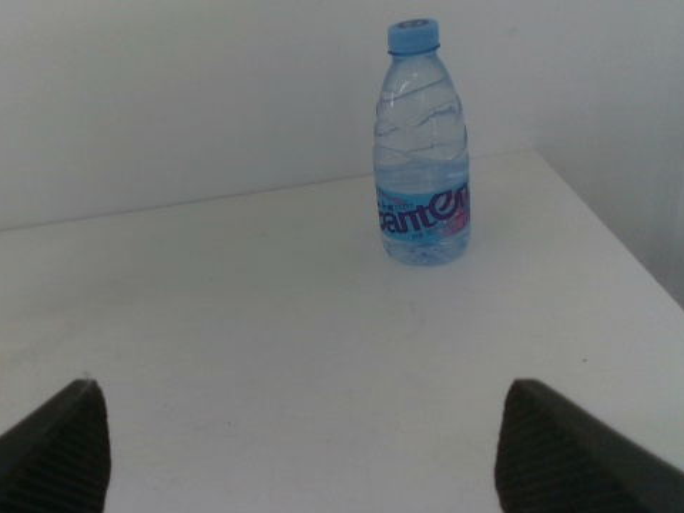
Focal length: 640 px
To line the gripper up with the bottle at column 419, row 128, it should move 9.2 centimeters to the right and 0.6 centimeters up.
